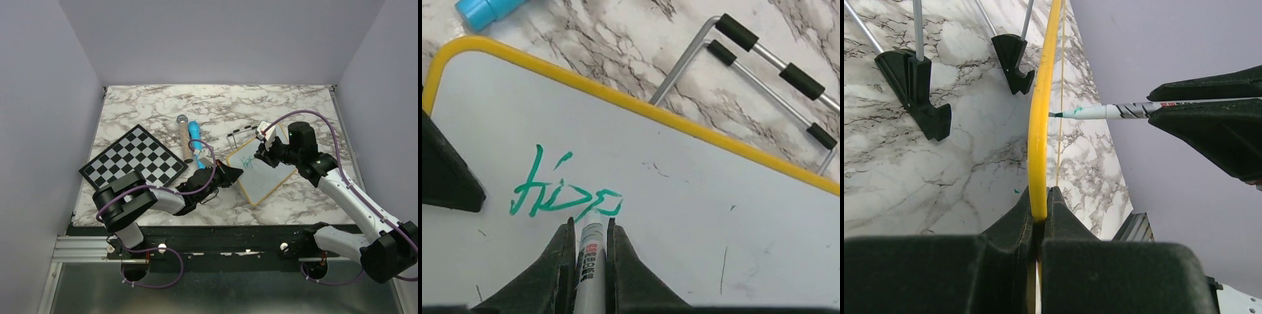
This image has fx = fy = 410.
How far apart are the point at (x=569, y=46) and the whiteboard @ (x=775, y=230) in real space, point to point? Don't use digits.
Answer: twenty-two centimetres
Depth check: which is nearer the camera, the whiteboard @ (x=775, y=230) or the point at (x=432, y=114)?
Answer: the point at (x=432, y=114)
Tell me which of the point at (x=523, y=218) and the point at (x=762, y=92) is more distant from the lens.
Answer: the point at (x=762, y=92)
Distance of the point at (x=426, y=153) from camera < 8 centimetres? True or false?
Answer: false
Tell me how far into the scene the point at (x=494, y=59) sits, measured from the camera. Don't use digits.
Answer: eighteen centimetres
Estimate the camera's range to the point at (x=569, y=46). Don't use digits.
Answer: thirty-five centimetres
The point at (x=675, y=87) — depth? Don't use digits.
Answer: thirty-six centimetres
